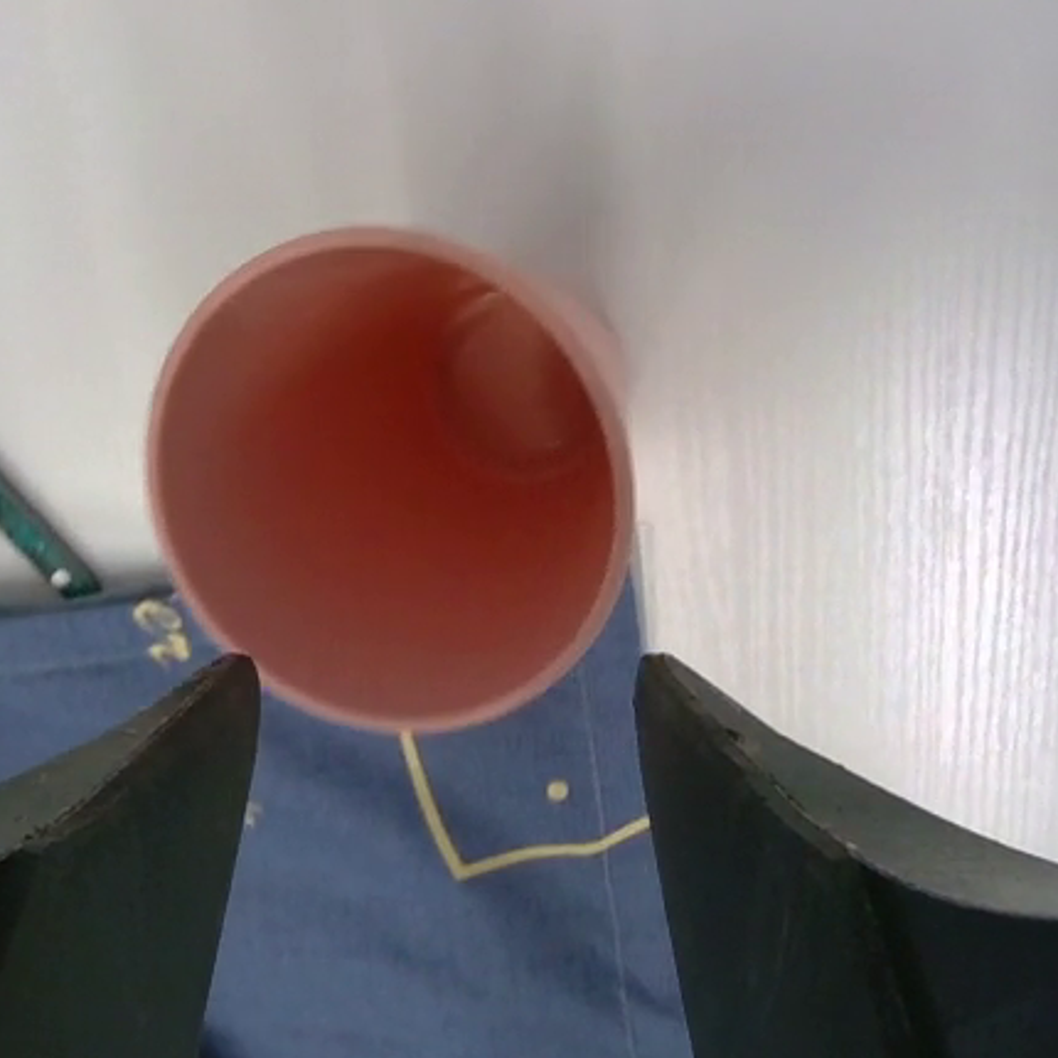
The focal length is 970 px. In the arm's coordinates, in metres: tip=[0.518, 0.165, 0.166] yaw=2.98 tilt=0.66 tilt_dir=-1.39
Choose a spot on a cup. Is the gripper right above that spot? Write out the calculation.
Cup: at (387, 453)
Where the gripper would land: (554, 512)
Error right in the image: about -0.043 m
Error up in the image: about 0.014 m
Image right, in the arm's axes = (cos(yaw), sin(yaw)) = (cos(2.98), sin(2.98)) = (-0.987, 0.161)
Image up, in the arm's axes = (-sin(yaw), cos(yaw)) = (-0.161, -0.987)
Move = error right * image right + error up * image up = -0.043 * (-0.987, 0.161) + 0.014 * (-0.161, -0.987) = (0.040, -0.021) m
Goal = tip + move = (0.518, 0.165) + (0.040, -0.021) = (0.558, 0.144) m
Distance to move = sqrt(0.040^2 + (-0.021)^2) = 0.045 m
Lined up (within 0.02 m)? 0.045 >= 0.02, so no
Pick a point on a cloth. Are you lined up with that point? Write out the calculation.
Cloth: at (449, 946)
Where the gripper would land: (554, 512)
Error right in the image: about -0.038 m
Error up in the image: about -0.169 m
Image right, in the arm's axes = (cos(yaw), sin(yaw)) = (cos(2.98), sin(2.98)) = (-0.987, 0.161)
Image up, in the arm's axes = (-sin(yaw), cos(yaw)) = (-0.161, -0.987)
Move = error right * image right + error up * image up = -0.038 * (-0.987, 0.161) + (-0.169) * (-0.161, -0.987) = (0.065, 0.161) m
Goal = tip + move = (0.518, 0.165) + (0.065, 0.161) = (0.583, 0.326) m
Distance to move = sqrt(0.065^2 + 0.161^2) = 0.174 m
Lined up (within 0.02 m)? 0.174 >= 0.02, so no
